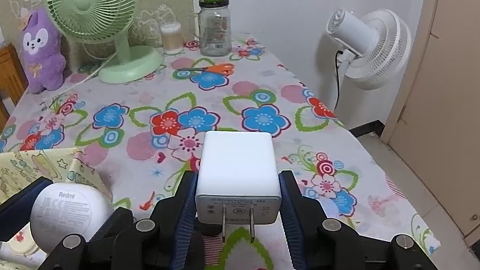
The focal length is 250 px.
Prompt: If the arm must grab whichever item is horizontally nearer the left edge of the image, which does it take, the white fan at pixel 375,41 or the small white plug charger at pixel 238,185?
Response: The small white plug charger.

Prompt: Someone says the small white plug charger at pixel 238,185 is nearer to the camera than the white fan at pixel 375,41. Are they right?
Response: Yes.

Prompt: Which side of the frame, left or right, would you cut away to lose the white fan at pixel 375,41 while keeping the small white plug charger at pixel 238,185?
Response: Right.

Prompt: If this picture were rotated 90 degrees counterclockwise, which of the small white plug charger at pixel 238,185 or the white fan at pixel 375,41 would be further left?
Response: The white fan.

